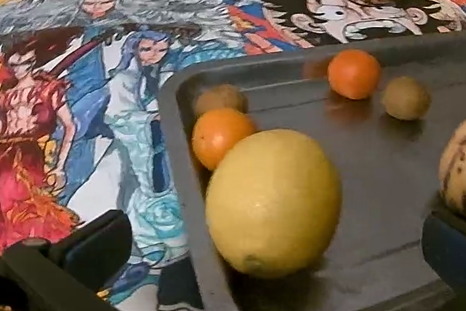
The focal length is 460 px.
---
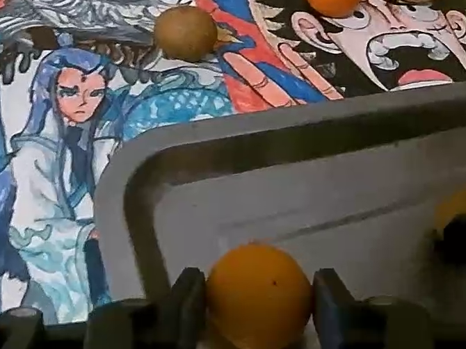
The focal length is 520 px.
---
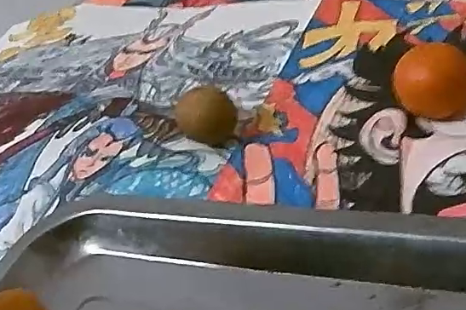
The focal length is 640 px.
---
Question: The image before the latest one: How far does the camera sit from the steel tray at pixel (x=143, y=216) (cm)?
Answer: 19.0 cm

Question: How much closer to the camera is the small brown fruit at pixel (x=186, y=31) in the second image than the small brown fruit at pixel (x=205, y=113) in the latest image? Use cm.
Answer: 4.4 cm

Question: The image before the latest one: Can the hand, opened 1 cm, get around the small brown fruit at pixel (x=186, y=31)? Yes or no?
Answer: No

